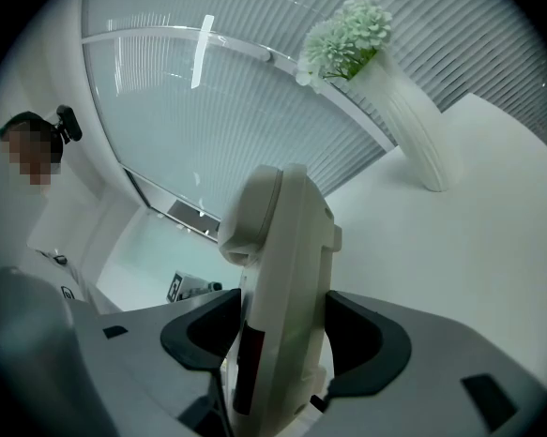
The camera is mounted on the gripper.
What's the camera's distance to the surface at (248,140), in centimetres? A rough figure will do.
49 cm
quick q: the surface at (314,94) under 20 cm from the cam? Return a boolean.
false
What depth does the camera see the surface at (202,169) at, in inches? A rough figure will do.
27 in
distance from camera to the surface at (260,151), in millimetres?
516 mm
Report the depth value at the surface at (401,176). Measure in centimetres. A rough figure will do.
24 cm
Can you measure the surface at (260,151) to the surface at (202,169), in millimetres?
375 mm
